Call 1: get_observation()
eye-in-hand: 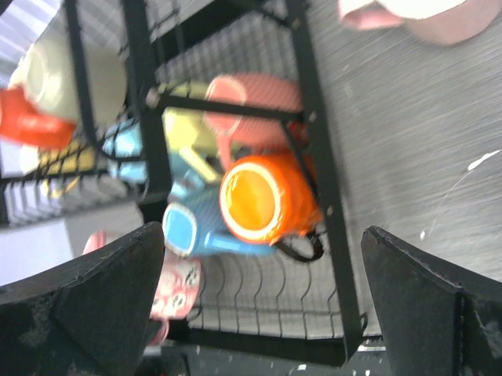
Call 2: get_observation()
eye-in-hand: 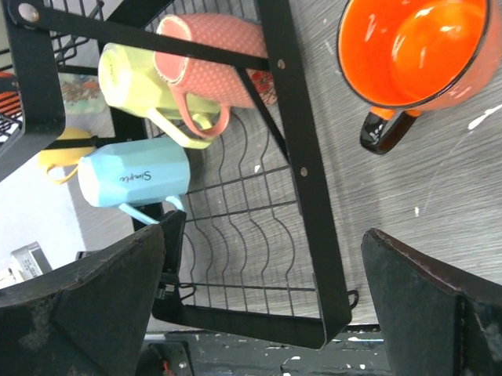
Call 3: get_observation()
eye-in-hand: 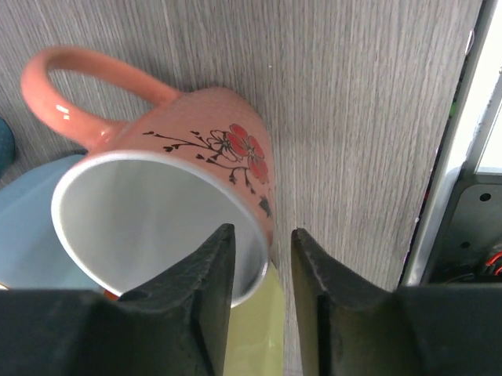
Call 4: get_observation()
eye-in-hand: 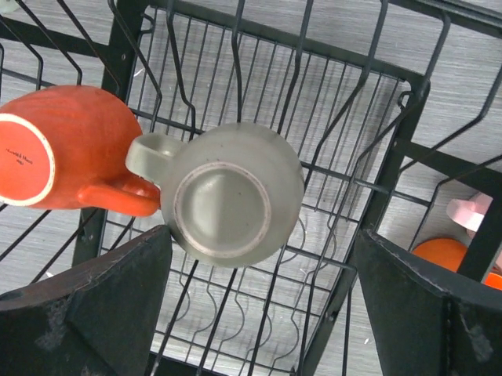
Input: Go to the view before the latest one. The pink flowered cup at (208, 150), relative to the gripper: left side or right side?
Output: left
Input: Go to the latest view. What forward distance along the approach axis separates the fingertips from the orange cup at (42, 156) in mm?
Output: 17 millimetres
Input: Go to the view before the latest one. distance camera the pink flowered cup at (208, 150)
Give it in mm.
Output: 114 millimetres
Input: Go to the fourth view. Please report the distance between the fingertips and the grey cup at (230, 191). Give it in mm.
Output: 27 millimetres
